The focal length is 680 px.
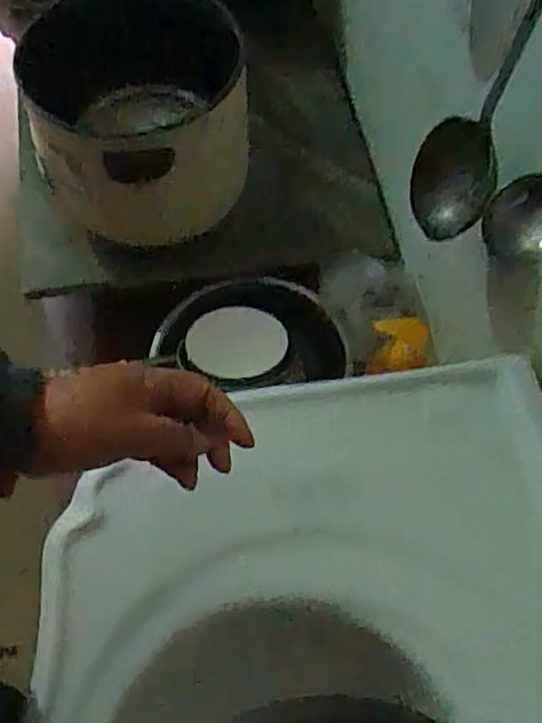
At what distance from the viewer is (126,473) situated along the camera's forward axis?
54.9cm

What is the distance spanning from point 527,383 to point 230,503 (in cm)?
27.1

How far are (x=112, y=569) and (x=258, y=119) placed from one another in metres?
0.74

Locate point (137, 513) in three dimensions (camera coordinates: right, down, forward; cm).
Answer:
(-10.8, 12.3, 53.9)

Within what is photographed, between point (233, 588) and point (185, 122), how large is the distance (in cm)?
55.8

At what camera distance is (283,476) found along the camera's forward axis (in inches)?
22.00

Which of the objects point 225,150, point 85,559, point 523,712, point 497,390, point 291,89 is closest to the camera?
point 523,712

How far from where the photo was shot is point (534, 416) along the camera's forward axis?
574 millimetres

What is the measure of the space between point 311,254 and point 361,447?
55.4cm

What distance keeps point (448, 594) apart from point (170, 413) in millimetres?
271

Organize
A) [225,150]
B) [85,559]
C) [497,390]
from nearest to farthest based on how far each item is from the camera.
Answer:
[85,559]
[497,390]
[225,150]

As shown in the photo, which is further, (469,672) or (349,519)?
(349,519)

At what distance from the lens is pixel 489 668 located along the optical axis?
48.7 centimetres

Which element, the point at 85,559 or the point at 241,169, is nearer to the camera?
the point at 85,559

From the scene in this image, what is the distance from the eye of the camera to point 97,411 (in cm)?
37.8

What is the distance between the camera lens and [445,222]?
25.21 inches

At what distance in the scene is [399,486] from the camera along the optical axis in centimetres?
55.5

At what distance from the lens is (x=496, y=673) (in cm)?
48.5

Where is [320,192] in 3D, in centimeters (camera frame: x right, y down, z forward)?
(7.3, -24.7, 103.3)

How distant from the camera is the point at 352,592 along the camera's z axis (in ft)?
1.71

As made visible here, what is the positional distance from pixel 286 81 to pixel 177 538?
70.2 centimetres

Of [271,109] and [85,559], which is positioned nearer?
[85,559]

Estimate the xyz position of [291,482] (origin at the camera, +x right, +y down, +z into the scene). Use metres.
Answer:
(0.016, 0.100, 0.557)
